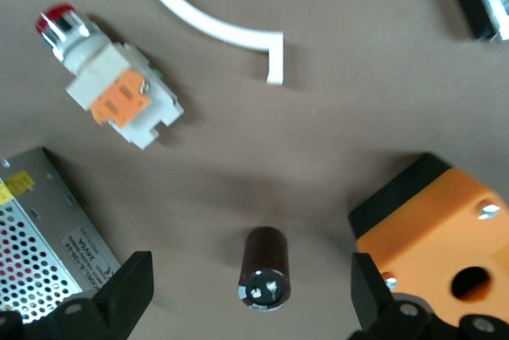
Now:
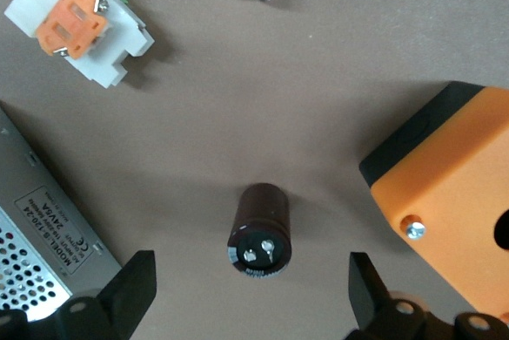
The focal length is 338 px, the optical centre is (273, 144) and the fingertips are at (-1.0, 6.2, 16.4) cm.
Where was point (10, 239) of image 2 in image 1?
[54, 271]
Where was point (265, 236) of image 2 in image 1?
[270, 278]
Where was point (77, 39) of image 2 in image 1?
[124, 113]
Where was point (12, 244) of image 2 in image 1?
[55, 275]
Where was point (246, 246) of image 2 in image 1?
[254, 285]
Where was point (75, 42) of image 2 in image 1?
[122, 115]
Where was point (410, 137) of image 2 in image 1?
[391, 199]
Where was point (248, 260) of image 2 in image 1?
[254, 297]
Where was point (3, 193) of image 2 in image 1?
[50, 232]
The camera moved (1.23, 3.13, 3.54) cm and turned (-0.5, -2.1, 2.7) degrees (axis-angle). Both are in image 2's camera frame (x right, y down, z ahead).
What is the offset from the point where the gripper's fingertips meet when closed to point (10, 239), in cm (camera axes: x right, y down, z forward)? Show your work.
In image 1: (54, 271)
Lens distortion: small
Without the rotation = (54, 271) rotated by (0.5, 2.1, -2.7) degrees = (78, 274)
Parallax in x = 78 − 10 = 68 px
Pixels from centre = 78 − 273 = -195 px
Depth = (focal length × move right − pixels from centre × move ahead) ÷ parallax = (338 × 1.23 − (-195) × 3.54) ÷ 68 = (415.74 − (-690.3)) ÷ 68 = 1106.04 ÷ 68 = 16.3 cm
Right of the camera = (x − centre x) × depth ÷ focal length = (10 − 273) × 16.3 ÷ 338 = -12.7 cm
Down from the camera = (y − centre y) × depth ÷ focal length = (239 − 144) × 16.3 ÷ 338 = 4.6 cm
From the fingertips = (right, down, depth) − fingertips = (-12.7, 4.6, 16.3) − (-1.0, 6.2, 16.4) = (-11.7, -1.6, -0.1) cm
Would the fingertips close on that exact spot? no
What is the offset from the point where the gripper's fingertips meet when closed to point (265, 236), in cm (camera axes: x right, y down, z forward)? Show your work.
In image 1: (270, 278)
Lens distortion: small
Without the rotation = (270, 278) rotated by (0.5, 2.1, -2.7) degrees = (289, 274)
Parallax in y = 274 − 236 = 38 px
Pixels from centre = 274 − 144 = 130 px
Depth = (focal length × move down − pixels from centre × move ahead) ÷ parallax = (338 × 3.13 − 130 × 3.54) ÷ 38 = (1057.94 − 460.2) ÷ 38 = 597.74 ÷ 38 = 15.7 cm
Right of the camera = (x − centre x) × depth ÷ focal length = (265 − 273) × 15.7 ÷ 338 = -0.4 cm
Down from the camera = (y − centre y) × depth ÷ focal length = (236 − 144) × 15.7 ÷ 338 = 4.3 cm
From the fingertips = (right, down, depth) − fingertips = (-0.4, 4.3, 15.7) − (-1.0, 6.2, 16.4) = (0.6, -1.9, -0.7) cm
Would the fingertips close on that exact spot? no
